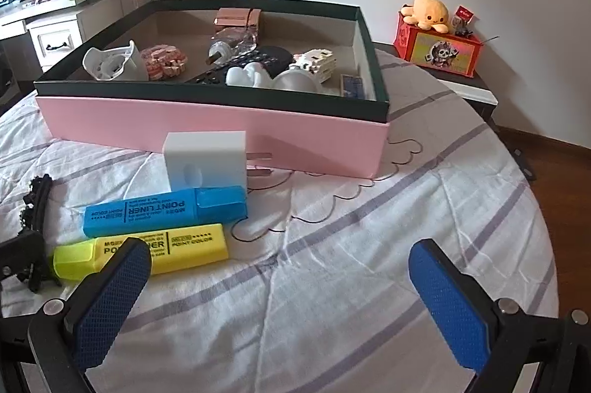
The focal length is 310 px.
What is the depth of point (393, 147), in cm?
22.5
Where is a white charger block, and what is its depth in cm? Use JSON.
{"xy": [196, 158], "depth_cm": 17.0}
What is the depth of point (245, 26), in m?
0.329
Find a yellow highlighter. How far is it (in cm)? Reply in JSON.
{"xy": [179, 248], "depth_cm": 14.7}
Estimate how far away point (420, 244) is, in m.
0.100
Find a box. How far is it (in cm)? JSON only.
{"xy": [332, 133], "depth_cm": 18.3}
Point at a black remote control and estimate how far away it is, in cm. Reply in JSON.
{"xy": [273, 59], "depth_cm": 28.4}
